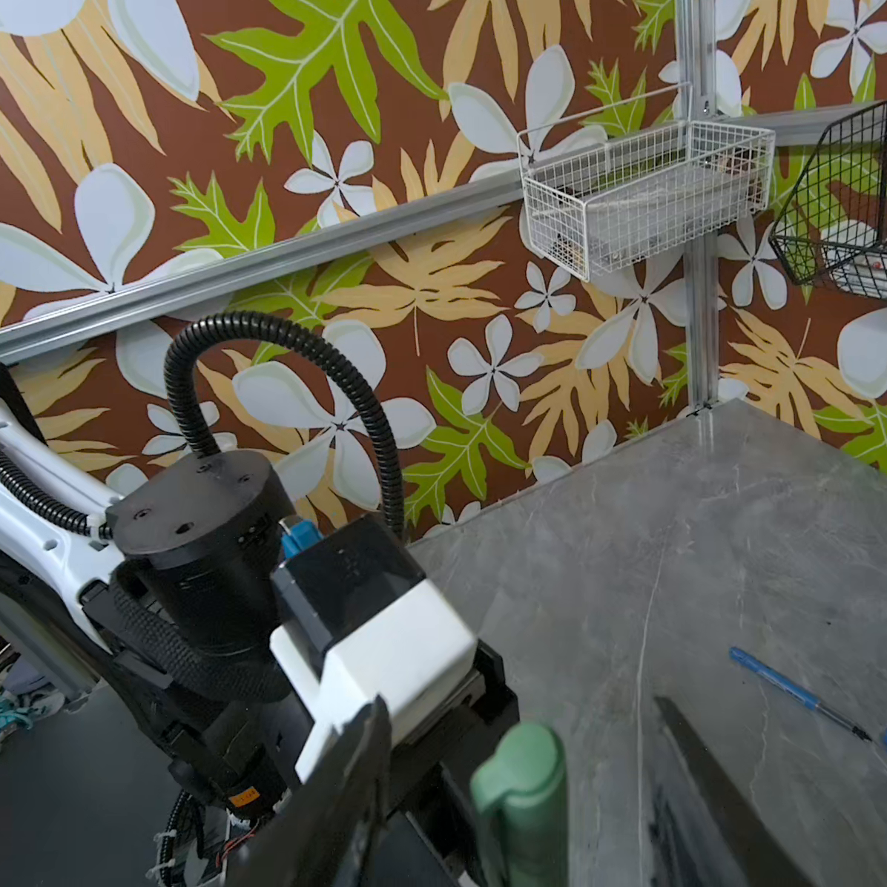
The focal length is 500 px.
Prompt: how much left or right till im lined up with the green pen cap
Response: right: 0.2 centimeters

